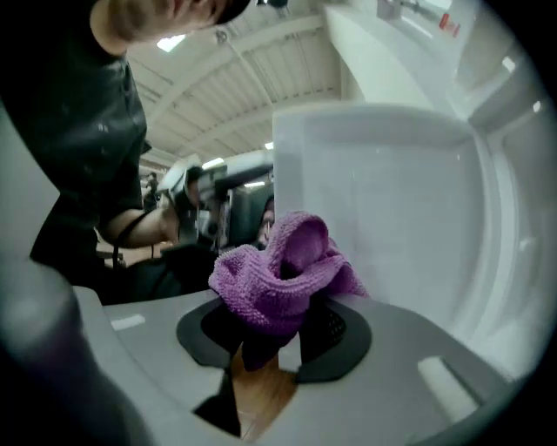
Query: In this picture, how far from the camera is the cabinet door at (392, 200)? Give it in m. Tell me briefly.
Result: The cabinet door at (392, 200) sits about 0.12 m away.
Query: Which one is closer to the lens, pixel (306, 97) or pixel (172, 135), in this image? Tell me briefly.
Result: Pixel (306, 97) is nearer the lens.
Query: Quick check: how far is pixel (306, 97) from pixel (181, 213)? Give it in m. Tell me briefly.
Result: Straight line: 2.75 m.
